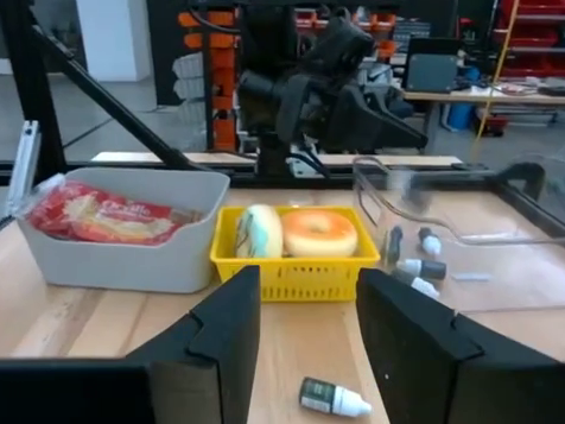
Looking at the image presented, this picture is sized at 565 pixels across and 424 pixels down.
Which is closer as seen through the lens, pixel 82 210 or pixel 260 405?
pixel 260 405

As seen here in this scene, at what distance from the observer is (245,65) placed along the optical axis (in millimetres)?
412

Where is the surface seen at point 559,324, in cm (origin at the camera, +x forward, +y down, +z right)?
(35.6, 10.4, 25.5)

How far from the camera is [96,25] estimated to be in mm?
4357

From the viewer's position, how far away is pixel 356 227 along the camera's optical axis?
0.399m

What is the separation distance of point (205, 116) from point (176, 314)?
7.827 ft

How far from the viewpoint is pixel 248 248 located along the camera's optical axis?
0.363m

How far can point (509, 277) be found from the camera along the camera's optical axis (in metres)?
0.356

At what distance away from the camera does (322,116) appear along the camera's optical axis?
1.136ft

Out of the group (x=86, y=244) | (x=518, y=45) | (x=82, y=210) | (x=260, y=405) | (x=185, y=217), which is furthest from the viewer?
(x=518, y=45)

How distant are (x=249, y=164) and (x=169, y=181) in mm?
239

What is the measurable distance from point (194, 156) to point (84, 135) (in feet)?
10.221

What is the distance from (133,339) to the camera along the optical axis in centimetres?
32.3

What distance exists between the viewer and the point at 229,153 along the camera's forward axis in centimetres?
75.5

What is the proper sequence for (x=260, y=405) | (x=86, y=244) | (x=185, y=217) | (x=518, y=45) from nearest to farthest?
(x=260, y=405), (x=86, y=244), (x=185, y=217), (x=518, y=45)

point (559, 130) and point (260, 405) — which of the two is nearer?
point (260, 405)

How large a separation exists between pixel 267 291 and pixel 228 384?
30.0 cm

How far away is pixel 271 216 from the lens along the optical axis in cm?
36.4

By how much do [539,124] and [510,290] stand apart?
195.09 inches

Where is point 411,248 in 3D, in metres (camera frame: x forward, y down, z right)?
(0.342, 0.033, 0.113)

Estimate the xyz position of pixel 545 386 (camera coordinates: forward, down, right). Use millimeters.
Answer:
(42, 19, 29)

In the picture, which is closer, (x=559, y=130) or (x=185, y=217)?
(x=185, y=217)

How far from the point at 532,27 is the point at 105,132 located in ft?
14.873
